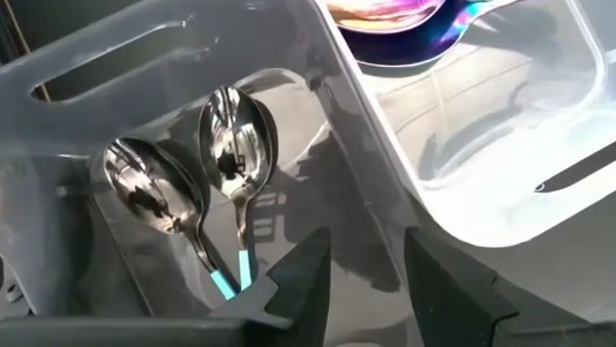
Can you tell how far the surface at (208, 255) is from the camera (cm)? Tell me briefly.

Approximately 19.6 cm.

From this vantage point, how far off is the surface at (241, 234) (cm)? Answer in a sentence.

Its depth is about 19.5 cm.

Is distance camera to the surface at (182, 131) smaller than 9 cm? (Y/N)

N

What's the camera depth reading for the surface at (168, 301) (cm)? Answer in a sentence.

That's 19.6 cm.

